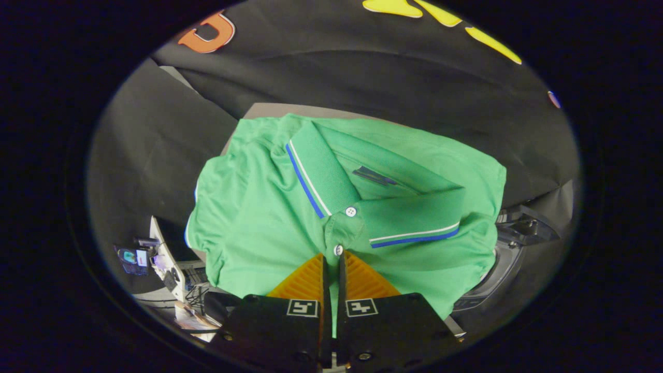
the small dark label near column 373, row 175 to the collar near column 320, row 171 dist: 0.05 metres
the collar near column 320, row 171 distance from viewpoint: 0.15 metres
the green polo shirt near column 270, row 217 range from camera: 0.16 metres
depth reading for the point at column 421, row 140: 0.15 metres
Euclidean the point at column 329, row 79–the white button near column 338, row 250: 0.60 metres
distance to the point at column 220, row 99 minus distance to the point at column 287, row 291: 0.53 metres
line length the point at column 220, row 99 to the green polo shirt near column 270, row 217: 0.94 metres
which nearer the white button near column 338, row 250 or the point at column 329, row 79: The white button near column 338, row 250
